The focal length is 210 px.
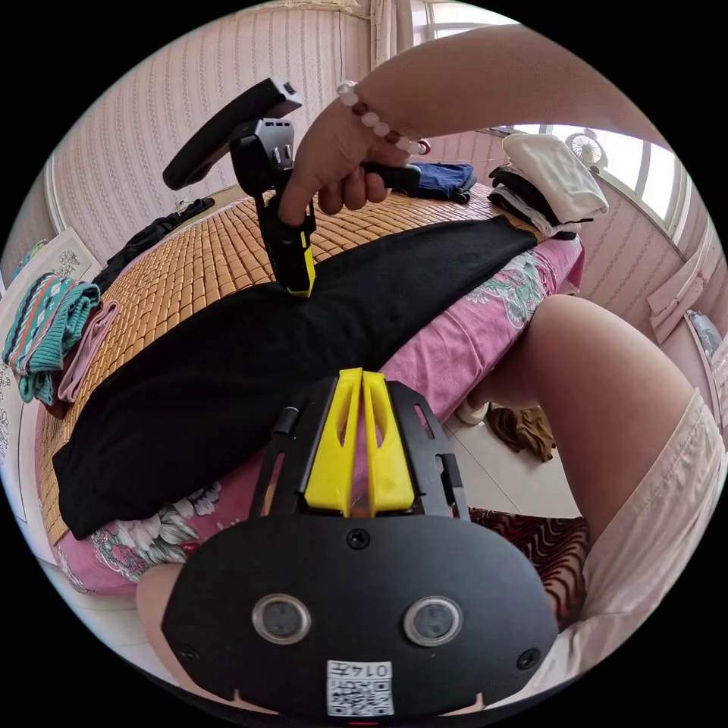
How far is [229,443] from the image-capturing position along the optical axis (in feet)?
0.503

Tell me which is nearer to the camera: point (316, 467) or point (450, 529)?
point (450, 529)

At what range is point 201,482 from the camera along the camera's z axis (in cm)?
13.1

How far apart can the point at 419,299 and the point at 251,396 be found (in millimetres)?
210

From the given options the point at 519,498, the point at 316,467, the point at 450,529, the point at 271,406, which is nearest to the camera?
the point at 450,529

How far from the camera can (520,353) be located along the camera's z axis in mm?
329

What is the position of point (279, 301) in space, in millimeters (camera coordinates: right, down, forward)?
(-107, -84, 240)

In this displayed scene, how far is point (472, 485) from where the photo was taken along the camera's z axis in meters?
0.629

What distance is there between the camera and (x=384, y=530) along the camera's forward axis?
0.047 metres

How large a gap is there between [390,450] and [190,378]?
230mm

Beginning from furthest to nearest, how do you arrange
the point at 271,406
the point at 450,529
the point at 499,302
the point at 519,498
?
1. the point at 519,498
2. the point at 499,302
3. the point at 271,406
4. the point at 450,529

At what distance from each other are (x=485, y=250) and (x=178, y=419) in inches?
20.05

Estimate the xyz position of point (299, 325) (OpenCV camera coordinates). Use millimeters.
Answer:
(-73, -49, 222)

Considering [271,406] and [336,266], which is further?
[336,266]

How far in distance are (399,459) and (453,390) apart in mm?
179

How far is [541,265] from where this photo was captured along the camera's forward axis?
0.339 meters

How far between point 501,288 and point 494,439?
0.631 meters

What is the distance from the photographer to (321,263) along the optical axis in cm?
28.4

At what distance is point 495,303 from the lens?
265 mm

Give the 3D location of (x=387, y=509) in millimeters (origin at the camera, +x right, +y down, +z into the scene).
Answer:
(7, 45, 60)

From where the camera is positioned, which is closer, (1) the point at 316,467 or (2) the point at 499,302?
(1) the point at 316,467

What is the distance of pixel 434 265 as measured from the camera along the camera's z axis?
0.919 ft

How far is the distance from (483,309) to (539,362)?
0.141 metres
